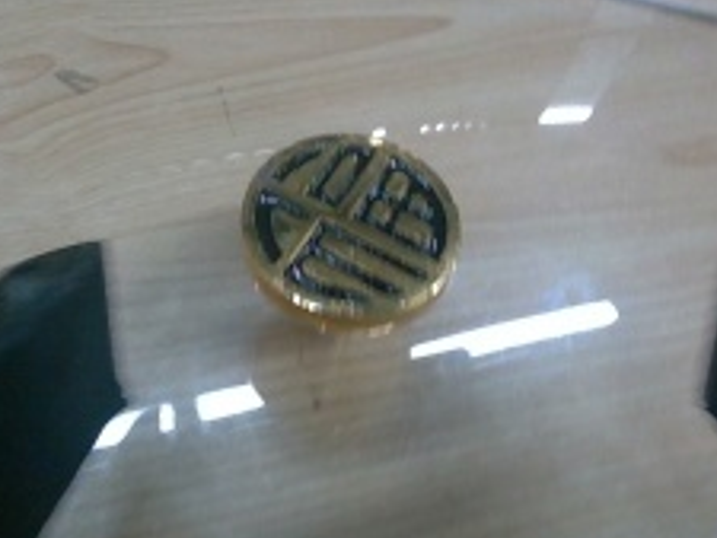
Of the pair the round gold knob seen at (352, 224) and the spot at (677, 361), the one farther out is the spot at (677, 361).
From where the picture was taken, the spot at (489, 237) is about 14.6 centimeters away.
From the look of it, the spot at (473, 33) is 18.0 centimeters from the camera.
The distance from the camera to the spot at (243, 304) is 13.1 centimeters.
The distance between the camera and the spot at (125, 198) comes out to 13.9 centimeters.
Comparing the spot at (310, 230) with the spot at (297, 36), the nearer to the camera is the spot at (310, 230).
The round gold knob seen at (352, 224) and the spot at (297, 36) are 8.6 centimeters apart.
